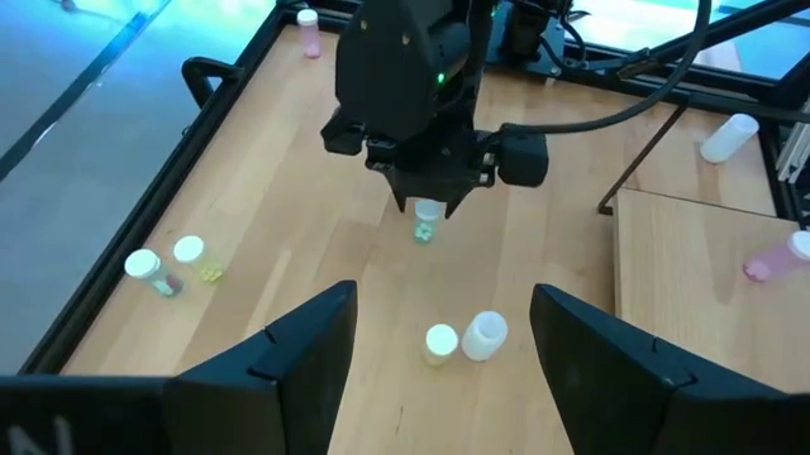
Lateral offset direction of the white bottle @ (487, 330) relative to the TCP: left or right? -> I'm going with right.
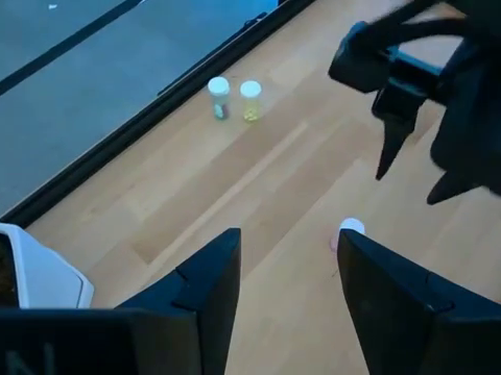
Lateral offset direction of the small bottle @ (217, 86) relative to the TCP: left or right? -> I'm going with left.
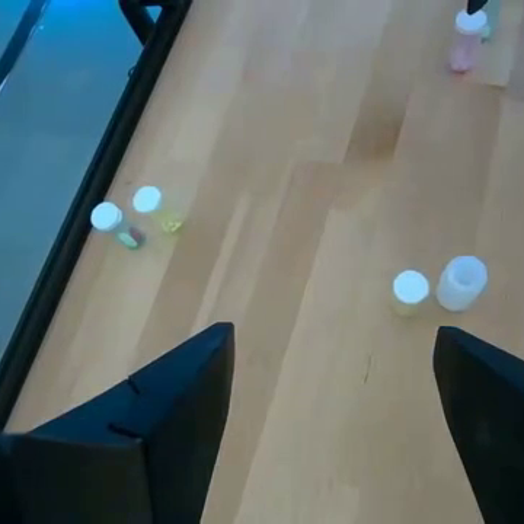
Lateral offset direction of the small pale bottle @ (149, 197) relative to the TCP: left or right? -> I'm going with left.
